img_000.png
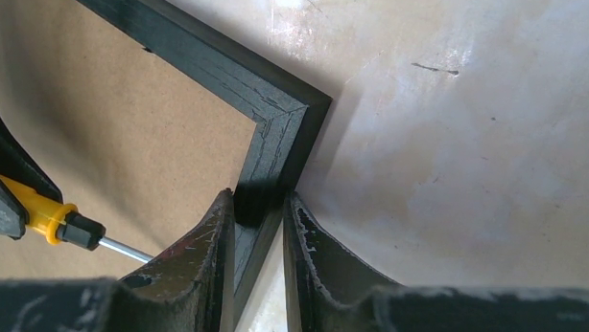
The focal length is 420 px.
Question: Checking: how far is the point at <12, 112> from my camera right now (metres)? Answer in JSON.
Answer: {"estimate_m": 0.246}

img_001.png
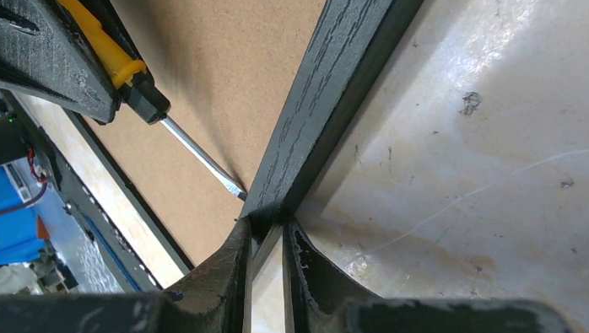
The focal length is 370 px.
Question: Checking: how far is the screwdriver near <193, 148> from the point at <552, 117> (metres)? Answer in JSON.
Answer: {"estimate_m": 0.127}

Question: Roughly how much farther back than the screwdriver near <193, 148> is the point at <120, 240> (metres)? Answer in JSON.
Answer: {"estimate_m": 0.220}

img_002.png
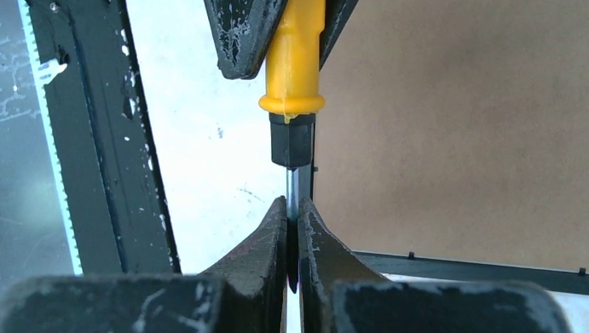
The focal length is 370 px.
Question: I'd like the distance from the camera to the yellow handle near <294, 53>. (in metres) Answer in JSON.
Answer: {"estimate_m": 0.097}

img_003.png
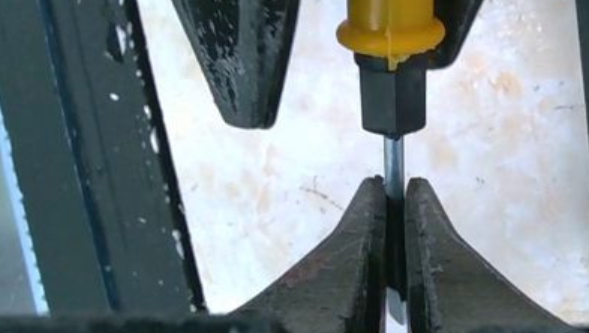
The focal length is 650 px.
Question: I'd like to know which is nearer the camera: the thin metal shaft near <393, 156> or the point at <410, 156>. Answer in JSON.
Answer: {"estimate": "thin metal shaft near <393, 156>"}

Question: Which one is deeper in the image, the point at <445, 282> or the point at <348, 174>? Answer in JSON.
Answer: {"estimate": "point at <348, 174>"}

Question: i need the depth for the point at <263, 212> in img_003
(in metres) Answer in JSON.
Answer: {"estimate_m": 0.385}

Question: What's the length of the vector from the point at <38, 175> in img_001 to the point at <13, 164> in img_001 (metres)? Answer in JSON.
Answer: {"estimate_m": 0.378}

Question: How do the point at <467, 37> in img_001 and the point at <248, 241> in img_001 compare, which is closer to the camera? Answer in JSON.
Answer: {"estimate": "point at <467, 37> in img_001"}

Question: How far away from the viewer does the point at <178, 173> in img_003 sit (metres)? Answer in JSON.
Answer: {"estimate_m": 0.411}

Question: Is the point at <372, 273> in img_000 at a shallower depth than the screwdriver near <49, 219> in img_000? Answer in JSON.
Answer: {"estimate": true}

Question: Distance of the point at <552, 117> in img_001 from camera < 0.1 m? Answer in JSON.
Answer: {"estimate": true}

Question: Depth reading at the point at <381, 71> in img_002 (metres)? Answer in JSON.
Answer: {"estimate_m": 0.322}

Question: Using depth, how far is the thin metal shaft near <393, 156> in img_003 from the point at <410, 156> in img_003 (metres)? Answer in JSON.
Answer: {"estimate_m": 0.213}

